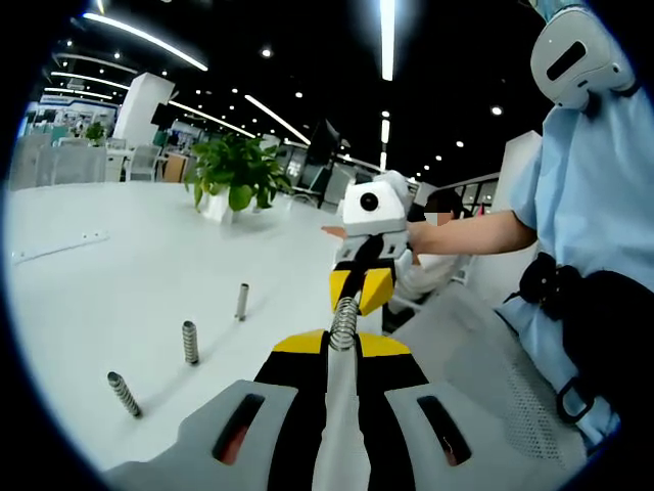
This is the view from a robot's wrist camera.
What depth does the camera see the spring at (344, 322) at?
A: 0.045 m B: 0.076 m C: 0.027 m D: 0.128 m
D
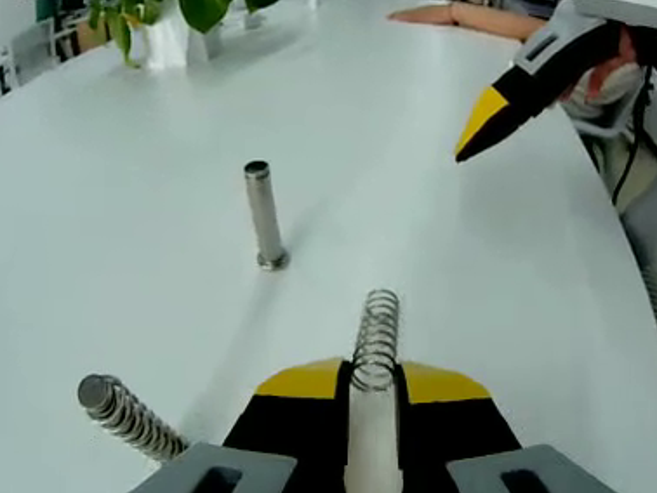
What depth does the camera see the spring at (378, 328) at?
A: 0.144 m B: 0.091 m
A
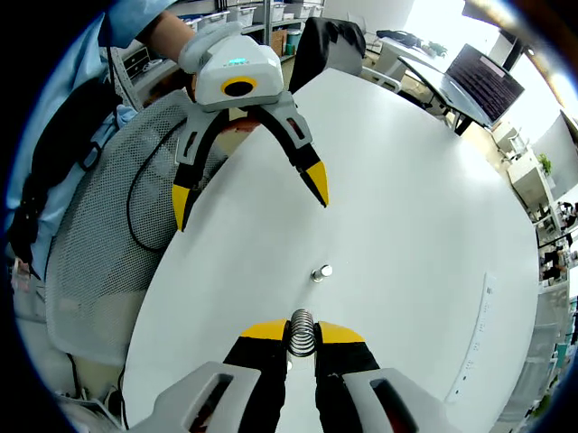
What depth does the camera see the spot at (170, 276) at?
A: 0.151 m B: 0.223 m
B
